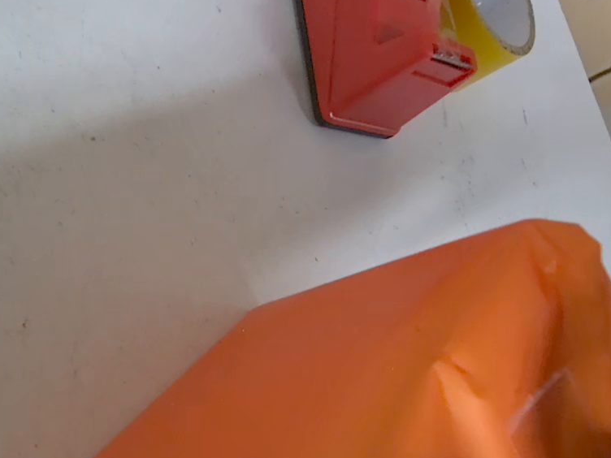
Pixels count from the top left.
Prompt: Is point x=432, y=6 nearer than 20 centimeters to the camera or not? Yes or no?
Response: No.

